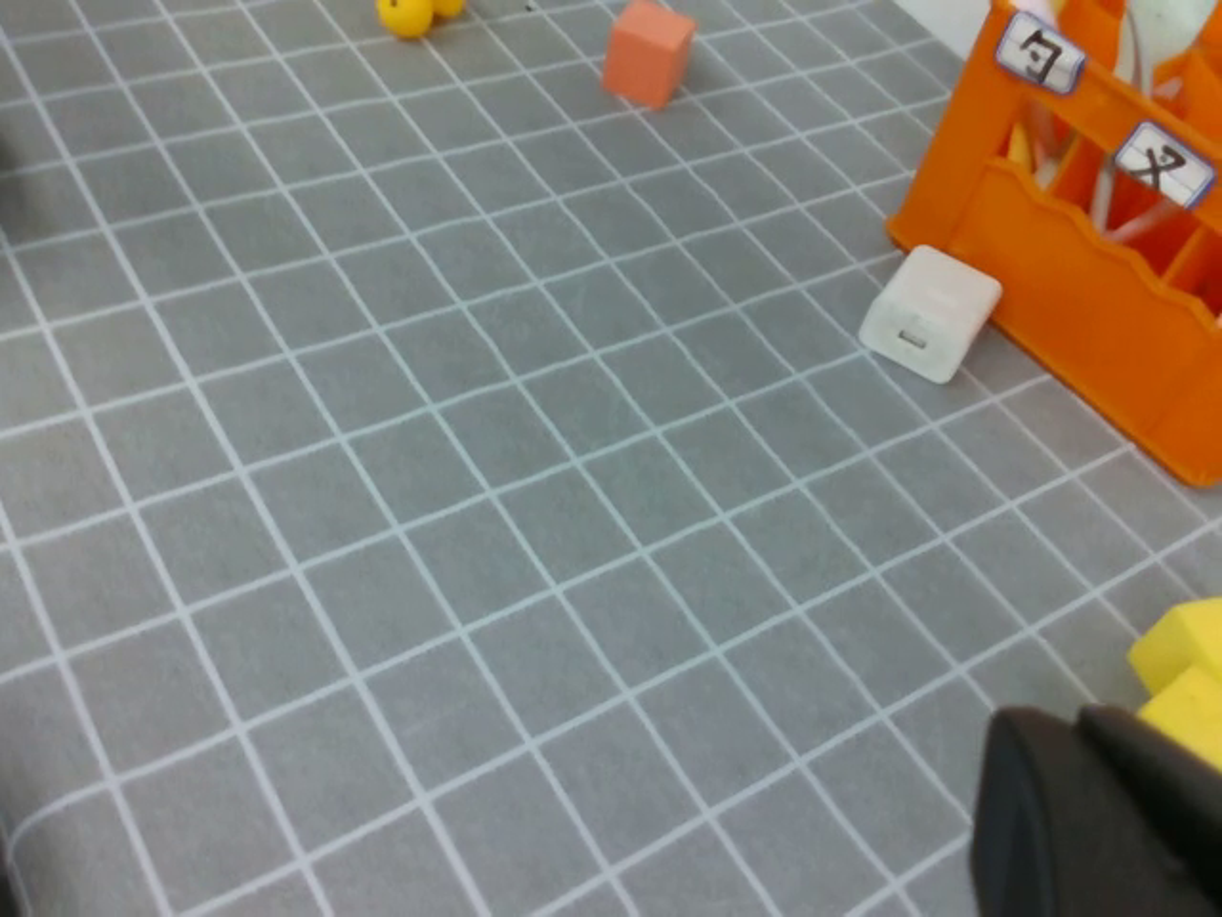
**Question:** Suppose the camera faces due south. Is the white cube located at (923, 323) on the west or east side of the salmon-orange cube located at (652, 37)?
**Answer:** west

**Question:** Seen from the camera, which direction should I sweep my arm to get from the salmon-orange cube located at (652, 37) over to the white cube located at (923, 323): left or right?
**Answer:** right

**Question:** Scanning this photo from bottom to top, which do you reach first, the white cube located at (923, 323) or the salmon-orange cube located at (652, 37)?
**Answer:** the white cube

